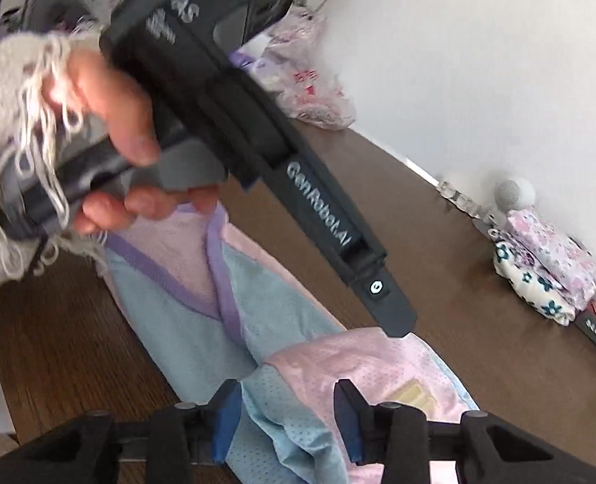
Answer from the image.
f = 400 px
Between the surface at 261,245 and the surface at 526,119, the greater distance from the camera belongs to the surface at 526,119.
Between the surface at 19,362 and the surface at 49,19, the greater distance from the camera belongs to the surface at 49,19.
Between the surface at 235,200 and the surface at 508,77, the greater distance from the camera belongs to the surface at 508,77.
